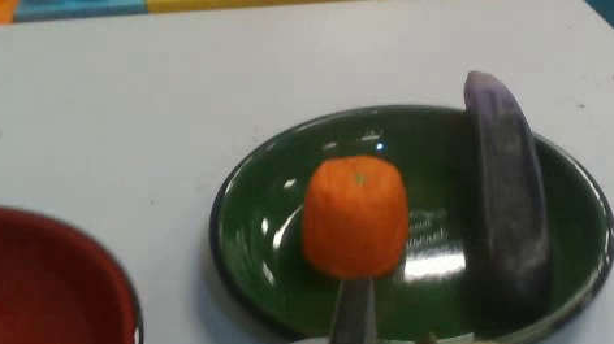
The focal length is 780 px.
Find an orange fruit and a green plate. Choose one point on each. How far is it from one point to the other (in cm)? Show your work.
Orange fruit: pixel (355, 213), depth: about 41.7 cm
Green plate: pixel (428, 297), depth: about 42.8 cm
Gap across the image: about 6.1 cm
Depth gap = 42.8 - 41.7 = 1.1 cm
Straight-line distance = sqrt(gap across the image^2 + depth gap^2) = sqrt(6.1^2 + 1.1^2) = 6.2 cm
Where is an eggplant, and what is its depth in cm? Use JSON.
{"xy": [511, 271], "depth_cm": 40.3}
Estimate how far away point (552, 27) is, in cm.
72.5
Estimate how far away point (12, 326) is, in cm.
40.1
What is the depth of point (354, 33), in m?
0.71
